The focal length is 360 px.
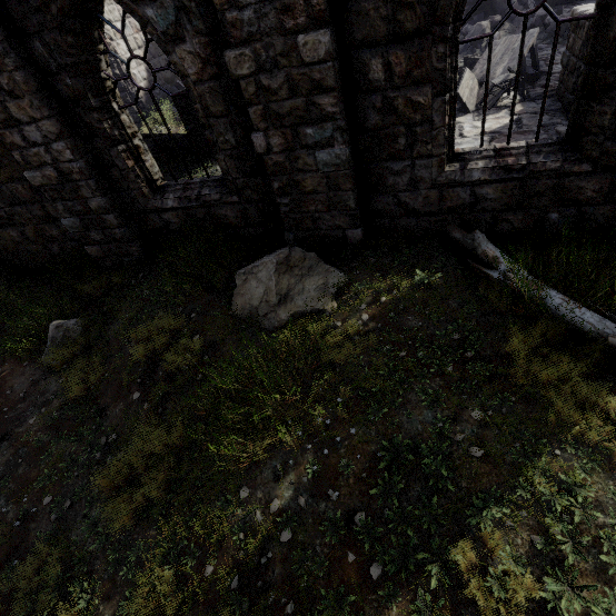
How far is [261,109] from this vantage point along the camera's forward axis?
4.89 metres

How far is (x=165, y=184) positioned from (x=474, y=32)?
13528mm

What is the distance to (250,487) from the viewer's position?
383 cm

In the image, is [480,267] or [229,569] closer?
[229,569]

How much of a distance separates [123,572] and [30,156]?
21.9ft

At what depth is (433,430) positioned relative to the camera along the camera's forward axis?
3620 millimetres

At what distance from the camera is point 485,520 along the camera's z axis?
9.45 ft

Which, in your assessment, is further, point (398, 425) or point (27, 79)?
point (27, 79)

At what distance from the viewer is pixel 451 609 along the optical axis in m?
2.66

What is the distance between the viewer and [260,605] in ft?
10.3

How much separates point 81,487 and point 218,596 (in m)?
2.73

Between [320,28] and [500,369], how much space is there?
436cm

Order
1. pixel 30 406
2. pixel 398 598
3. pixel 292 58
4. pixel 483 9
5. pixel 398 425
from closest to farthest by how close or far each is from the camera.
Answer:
pixel 398 598
pixel 398 425
pixel 292 58
pixel 30 406
pixel 483 9

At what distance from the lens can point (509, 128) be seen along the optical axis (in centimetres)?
489

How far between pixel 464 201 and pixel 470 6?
1436cm

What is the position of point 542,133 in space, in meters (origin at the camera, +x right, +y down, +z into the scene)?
(5.19, -3.84, 7.65)

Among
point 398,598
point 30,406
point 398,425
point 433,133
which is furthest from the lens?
point 30,406

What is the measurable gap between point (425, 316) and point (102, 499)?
4.52 metres

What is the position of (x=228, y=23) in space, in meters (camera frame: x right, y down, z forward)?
(-0.93, -3.36, 4.30)

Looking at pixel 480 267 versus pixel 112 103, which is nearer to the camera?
pixel 480 267

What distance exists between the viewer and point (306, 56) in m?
4.27

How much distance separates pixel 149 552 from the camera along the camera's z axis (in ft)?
11.5

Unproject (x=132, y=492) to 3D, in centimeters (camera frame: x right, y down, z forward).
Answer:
(-210, 223, 439)
